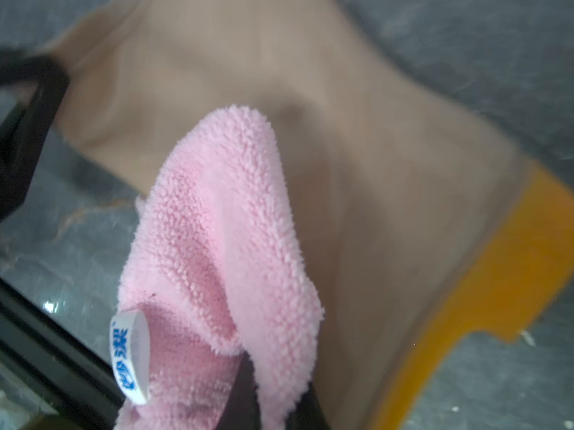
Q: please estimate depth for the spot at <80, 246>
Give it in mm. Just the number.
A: 183
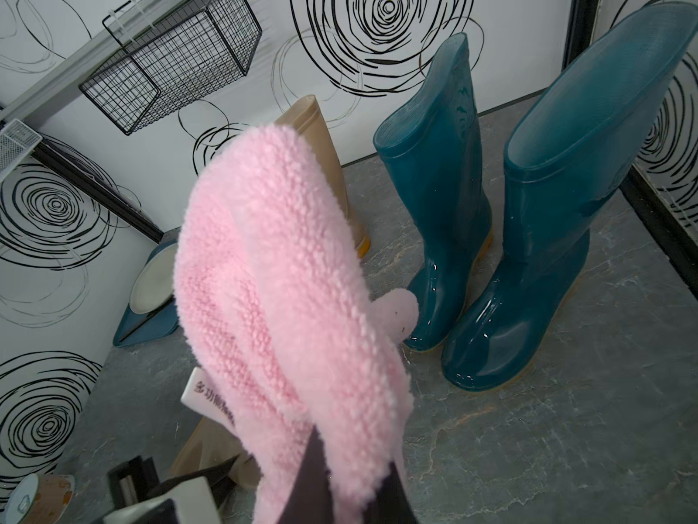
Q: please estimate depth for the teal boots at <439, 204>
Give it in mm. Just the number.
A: 334
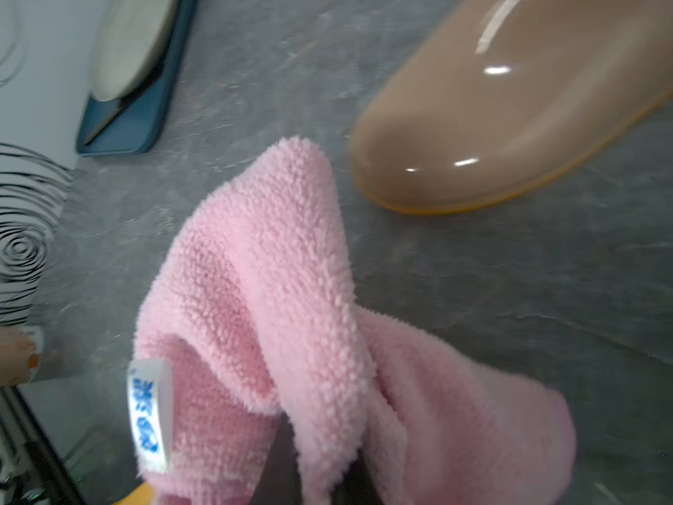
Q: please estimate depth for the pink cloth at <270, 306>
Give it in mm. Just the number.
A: 71
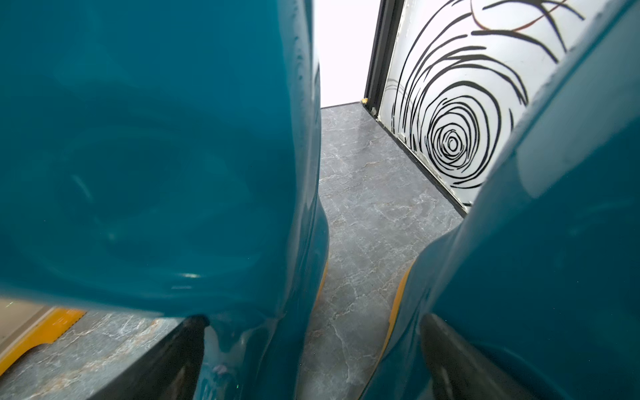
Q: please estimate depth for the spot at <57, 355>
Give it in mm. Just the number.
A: 187
